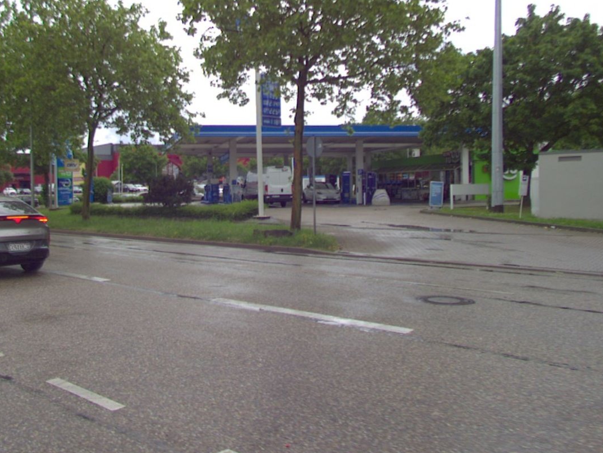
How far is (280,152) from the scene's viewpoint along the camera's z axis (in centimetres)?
5060

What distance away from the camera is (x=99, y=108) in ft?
80.2

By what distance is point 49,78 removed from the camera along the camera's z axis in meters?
21.3

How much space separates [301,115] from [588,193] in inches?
501

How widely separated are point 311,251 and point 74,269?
21.4ft

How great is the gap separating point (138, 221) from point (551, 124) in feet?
66.6

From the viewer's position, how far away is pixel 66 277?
1063 centimetres

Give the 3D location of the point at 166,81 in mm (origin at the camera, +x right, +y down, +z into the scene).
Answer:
(-6083, -6307, 24504)

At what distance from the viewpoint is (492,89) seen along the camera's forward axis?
28.6 m

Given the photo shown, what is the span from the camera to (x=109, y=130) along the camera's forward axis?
24057mm

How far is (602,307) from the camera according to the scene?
8195 millimetres

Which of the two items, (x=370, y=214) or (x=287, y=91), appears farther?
(x=370, y=214)

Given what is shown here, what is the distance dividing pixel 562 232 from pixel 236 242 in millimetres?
10431

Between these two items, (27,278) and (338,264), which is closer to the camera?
(27,278)

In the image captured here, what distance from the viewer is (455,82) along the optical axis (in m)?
20.0

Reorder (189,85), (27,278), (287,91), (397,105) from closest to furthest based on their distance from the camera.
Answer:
(27,278) → (397,105) → (287,91) → (189,85)

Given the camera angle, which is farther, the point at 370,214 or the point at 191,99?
the point at 370,214

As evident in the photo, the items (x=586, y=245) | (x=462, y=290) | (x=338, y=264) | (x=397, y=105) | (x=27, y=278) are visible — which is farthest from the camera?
(x=397, y=105)

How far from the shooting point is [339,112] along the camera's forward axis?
2054 cm

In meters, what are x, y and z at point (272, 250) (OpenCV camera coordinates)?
(-0.85, 0.68, 16.43)

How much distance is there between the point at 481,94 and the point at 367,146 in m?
15.9

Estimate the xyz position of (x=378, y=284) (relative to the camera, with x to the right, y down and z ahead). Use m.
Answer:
(1.29, 0.97, 10.14)

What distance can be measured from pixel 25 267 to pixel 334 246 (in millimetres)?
8936
